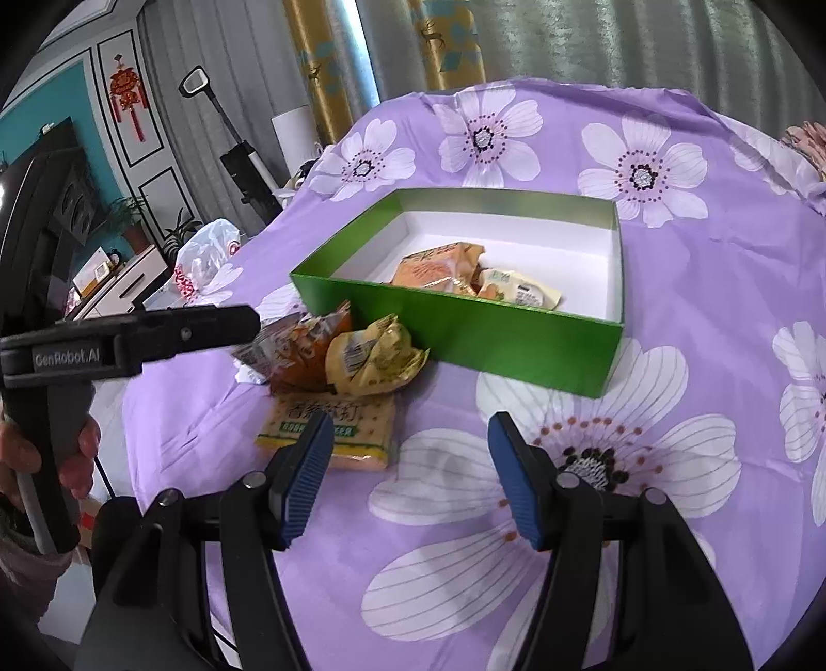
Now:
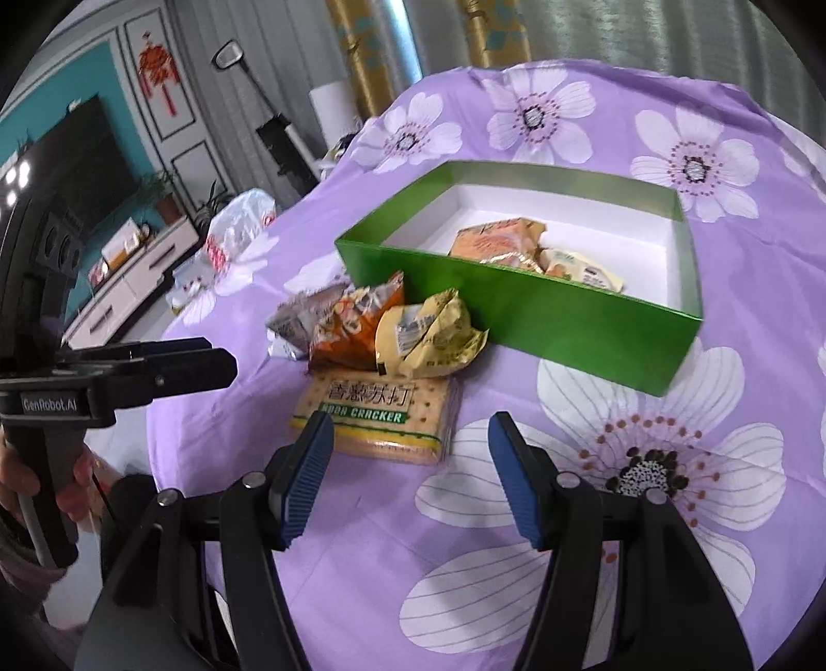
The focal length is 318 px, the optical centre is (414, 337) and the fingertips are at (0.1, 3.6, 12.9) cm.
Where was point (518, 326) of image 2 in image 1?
[457, 344]
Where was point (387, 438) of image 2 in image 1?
[339, 450]
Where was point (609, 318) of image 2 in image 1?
[542, 332]
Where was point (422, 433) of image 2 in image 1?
[370, 444]
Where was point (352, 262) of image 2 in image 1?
[306, 292]
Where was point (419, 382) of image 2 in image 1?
[367, 399]
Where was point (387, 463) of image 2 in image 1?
[340, 472]
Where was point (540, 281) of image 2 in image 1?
[471, 302]
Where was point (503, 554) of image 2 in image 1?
[449, 548]
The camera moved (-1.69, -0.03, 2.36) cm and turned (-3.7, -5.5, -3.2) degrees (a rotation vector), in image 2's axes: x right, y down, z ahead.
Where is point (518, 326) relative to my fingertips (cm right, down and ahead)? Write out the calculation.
In image 1: (457, 344)
Lens distortion: too large to triangulate
Depth by eye ~ 19.9 cm
Right of the camera ~ 6.8 cm
Down from the camera ~ -0.7 cm
Offset = (right, down, depth) - fingertips = (6.8, -0.7, 19.9) - (0.1, 3.6, 12.9) = (6.7, -4.3, 7.0) cm
Would closing now pinch that exact spot? no
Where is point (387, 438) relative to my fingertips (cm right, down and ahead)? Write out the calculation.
In image 1: (339, 450)
Lens distortion: too large to triangulate
Depth by eye ~ 17.3 cm
Right of the camera ~ -1.5 cm
Down from the camera ~ 5.8 cm
Offset = (right, down, depth) - fingertips = (-1.5, 5.8, 17.3) - (0.1, 3.6, 12.9) = (-1.6, 2.2, 4.4) cm
Would closing now pinch that exact spot? no
